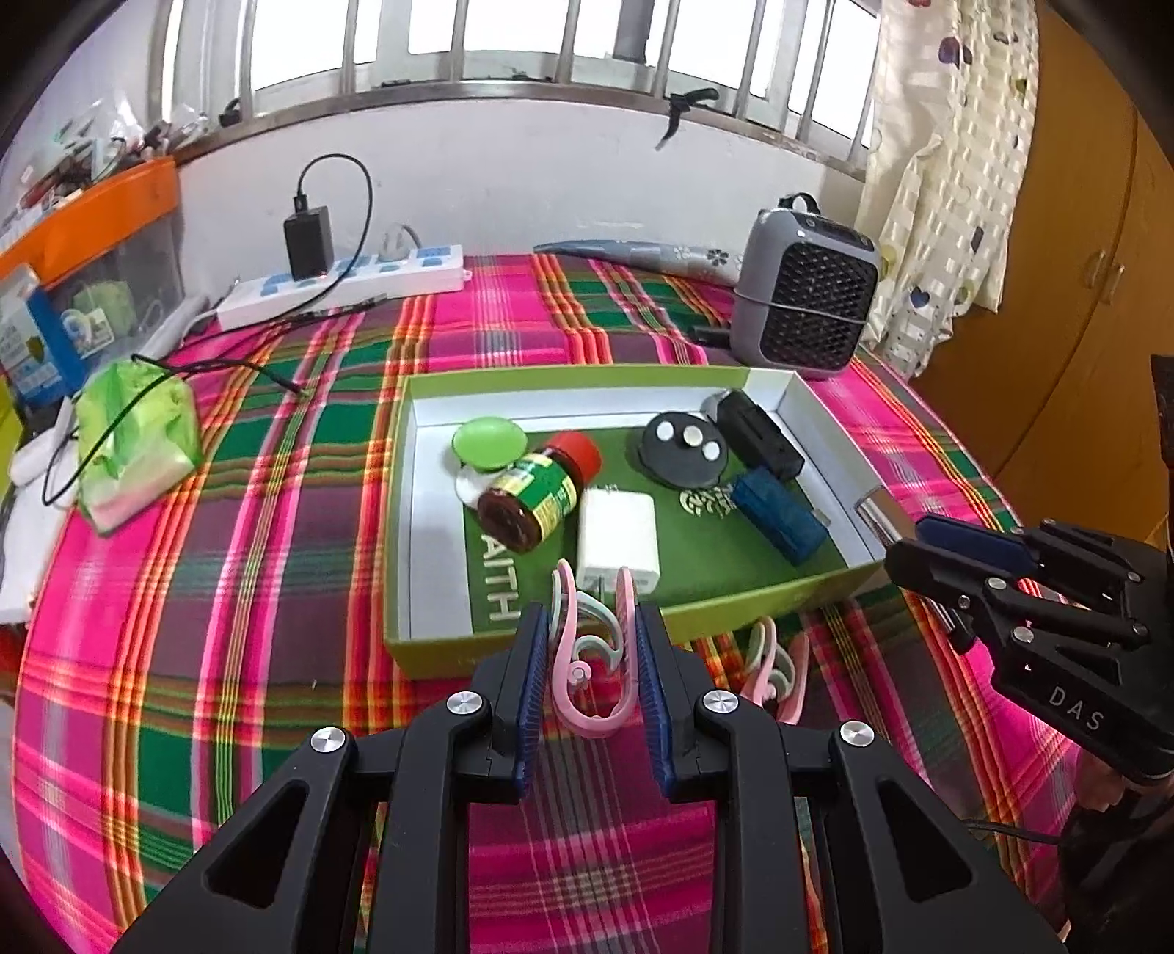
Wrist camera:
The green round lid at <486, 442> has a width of 3 cm.
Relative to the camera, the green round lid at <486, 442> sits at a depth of 19 cm.
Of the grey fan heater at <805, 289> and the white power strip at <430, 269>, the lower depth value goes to the grey fan heater.
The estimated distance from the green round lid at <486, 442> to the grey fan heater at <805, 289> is 25 cm.
